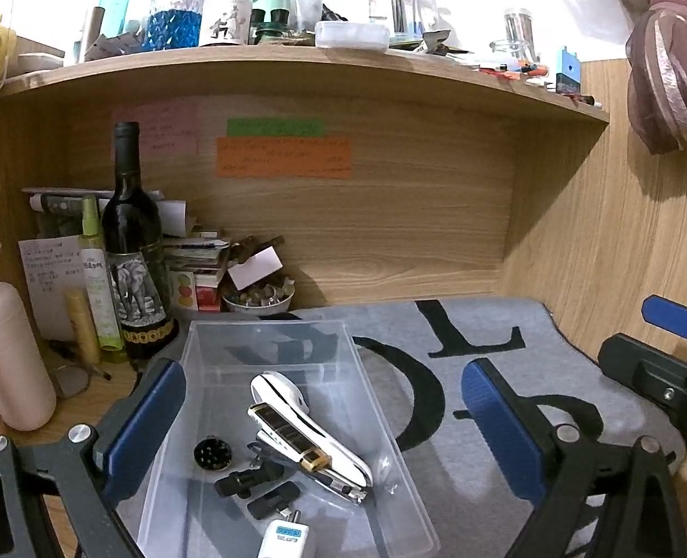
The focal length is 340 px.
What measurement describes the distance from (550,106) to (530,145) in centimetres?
20.6

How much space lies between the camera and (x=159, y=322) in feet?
1.14

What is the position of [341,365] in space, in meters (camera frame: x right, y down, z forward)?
(-0.002, 0.094, 0.361)

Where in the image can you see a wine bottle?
(134,251)

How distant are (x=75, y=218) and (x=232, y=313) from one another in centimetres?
25.2

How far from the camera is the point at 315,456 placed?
0.24 meters

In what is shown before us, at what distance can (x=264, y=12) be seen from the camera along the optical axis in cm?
29.9

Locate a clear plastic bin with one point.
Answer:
(396,511)

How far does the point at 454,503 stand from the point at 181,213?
417 mm

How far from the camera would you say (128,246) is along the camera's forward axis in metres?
0.30

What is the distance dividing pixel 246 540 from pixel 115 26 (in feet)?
1.80

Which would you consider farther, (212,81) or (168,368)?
(212,81)

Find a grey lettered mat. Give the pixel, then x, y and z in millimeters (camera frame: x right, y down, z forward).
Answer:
(507, 351), at (240, 107, 449)

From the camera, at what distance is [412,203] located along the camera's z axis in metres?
0.56

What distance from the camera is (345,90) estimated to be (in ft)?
1.34

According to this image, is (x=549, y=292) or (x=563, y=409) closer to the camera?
(x=563, y=409)

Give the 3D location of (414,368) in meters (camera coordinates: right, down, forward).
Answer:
(0.089, 0.112, 0.409)

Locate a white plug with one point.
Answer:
[281,544]

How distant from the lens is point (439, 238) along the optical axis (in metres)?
0.59

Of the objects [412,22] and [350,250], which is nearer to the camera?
[412,22]

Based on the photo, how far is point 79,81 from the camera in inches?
8.46
